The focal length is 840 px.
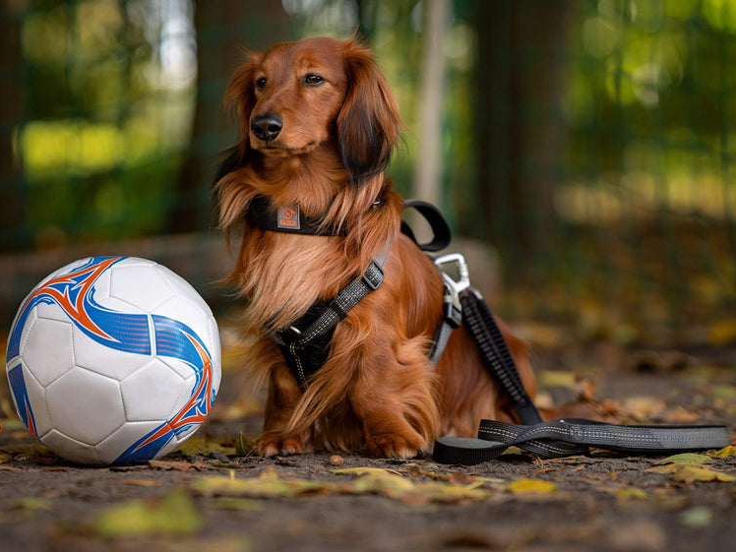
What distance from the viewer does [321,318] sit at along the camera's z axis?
7.76 feet

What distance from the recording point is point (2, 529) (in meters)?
1.49

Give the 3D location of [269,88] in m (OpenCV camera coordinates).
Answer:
(-0.29, -0.55, 2.49)

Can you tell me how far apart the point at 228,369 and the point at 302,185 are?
7.44ft

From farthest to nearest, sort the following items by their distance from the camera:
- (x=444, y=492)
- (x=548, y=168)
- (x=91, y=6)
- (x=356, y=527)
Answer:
(x=91, y=6)
(x=548, y=168)
(x=444, y=492)
(x=356, y=527)

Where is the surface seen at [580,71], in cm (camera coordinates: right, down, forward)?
(211, -204, 835)

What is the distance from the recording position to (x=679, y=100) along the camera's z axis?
800 cm

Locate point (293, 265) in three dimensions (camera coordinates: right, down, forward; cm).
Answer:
(-21, -3, 240)

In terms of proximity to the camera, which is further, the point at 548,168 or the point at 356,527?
the point at 548,168

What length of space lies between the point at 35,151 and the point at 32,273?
5447mm

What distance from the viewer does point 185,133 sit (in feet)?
31.0

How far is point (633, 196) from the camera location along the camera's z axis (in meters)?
7.54

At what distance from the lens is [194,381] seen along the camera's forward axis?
2.19 meters

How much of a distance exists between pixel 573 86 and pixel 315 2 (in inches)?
123

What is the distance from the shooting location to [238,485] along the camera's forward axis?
1.82m

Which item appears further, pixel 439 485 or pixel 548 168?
pixel 548 168

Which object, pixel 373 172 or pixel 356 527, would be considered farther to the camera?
pixel 373 172

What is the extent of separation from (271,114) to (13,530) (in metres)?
1.29

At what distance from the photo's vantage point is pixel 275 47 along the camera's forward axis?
8.37 ft

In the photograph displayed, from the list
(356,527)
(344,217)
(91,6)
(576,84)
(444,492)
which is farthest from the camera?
(91,6)

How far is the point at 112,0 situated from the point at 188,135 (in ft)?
13.7

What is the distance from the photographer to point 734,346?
5.08 m

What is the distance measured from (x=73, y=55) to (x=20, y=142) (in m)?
1.45
